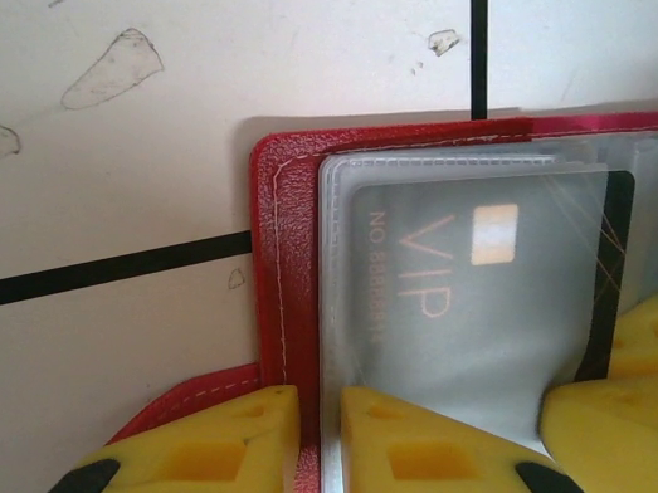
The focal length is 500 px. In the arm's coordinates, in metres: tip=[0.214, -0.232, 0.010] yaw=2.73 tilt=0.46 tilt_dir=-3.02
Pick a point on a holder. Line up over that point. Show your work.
Holder: pixel (286, 299)
Where the gripper would land: (317, 408)
Offset right in the picture ≈ -0.006 m
Offset up in the picture ≈ 0.023 m
Picture right, in the arm's axes = (cos(yaw), sin(yaw)) = (cos(2.73), sin(2.73)) = (-0.916, 0.400)
Picture up, in the arm's axes = (-sin(yaw), cos(yaw)) = (-0.400, -0.916)
Move = offset right × picture right + offset up × picture up = -0.006 × (-0.916, 0.400) + 0.023 × (-0.400, -0.916) = (-0.004, -0.023) m
Target = tip + move = (0.214, -0.232) + (-0.004, -0.023) = (0.210, -0.255) m
Distance to move = √((-0.004)² + (-0.023)²) = 0.023 m
Already lined up (within 0.02 m)? 0.023 ≥ 0.02, so no
